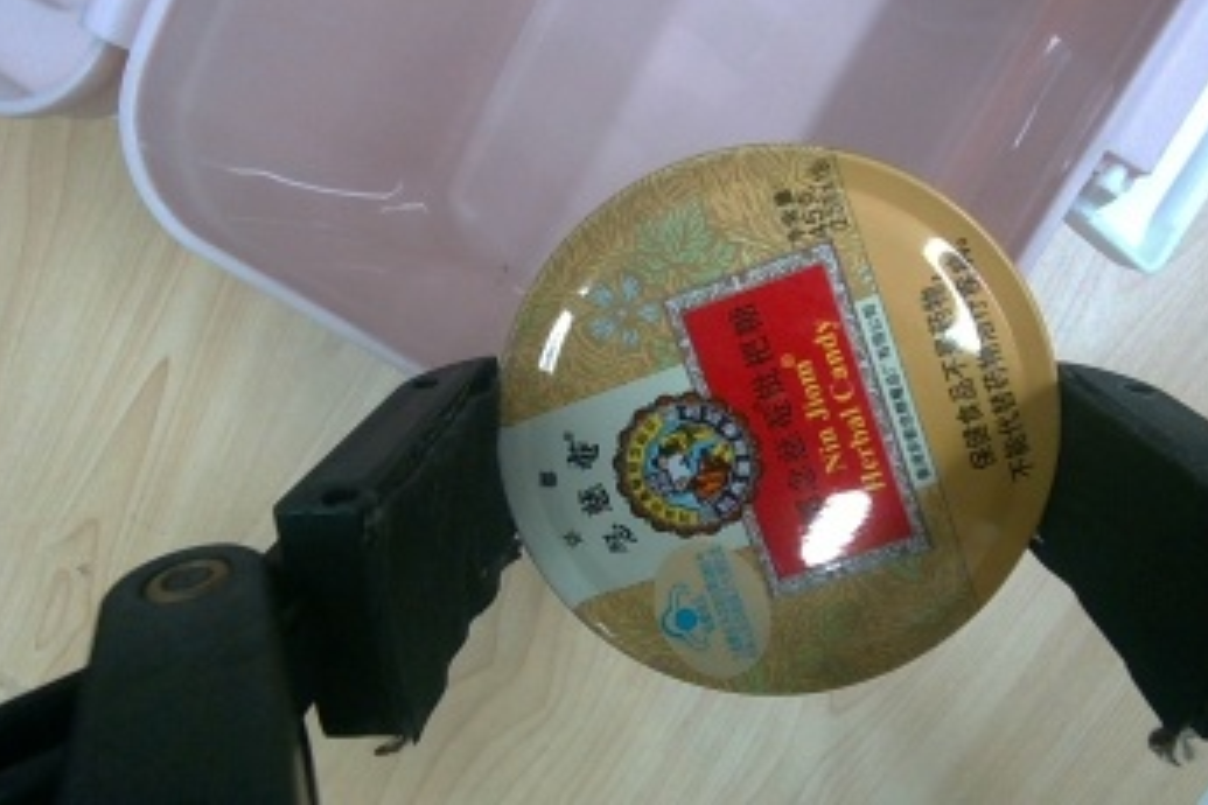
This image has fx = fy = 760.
Operator: I'm about to grab the round gold candy tin. How wide is it?
(A) 6.7 centimeters
(B) 3.8 centimeters
Robot: A
Operator: Compute the depth of the round gold candy tin in camera coordinates.
(A) 9.0 centimeters
(B) 4.4 centimeters
(C) 6.3 centimeters
Robot: A
